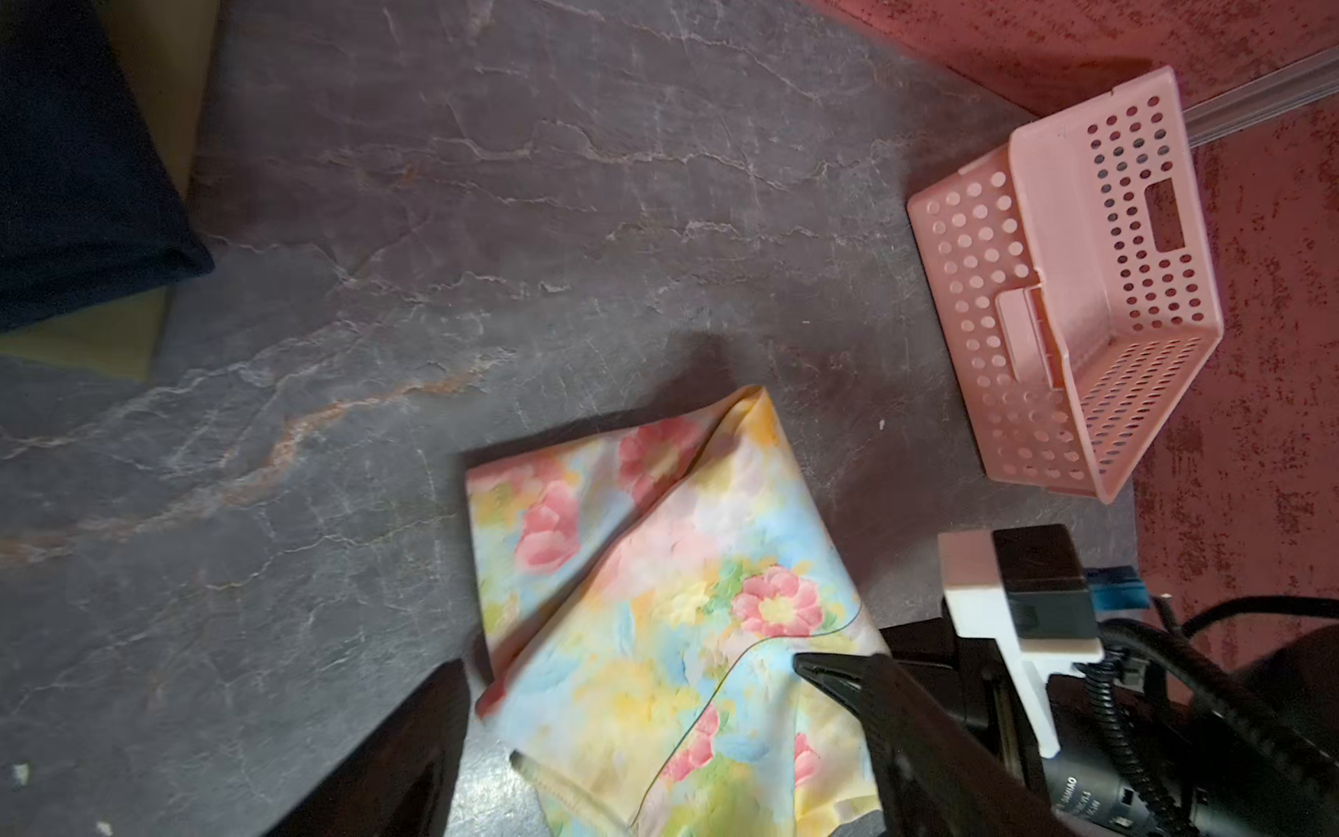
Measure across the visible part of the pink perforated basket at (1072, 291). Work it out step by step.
Real size ≈ 25.4 cm
Edges: (1034, 122), (1135, 466)
Size in the image = √((1135 - 1034)² + (466 - 122)²) = 359 px
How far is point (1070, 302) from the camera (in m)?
0.493
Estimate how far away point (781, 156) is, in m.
0.314
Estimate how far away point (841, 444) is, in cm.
32.9
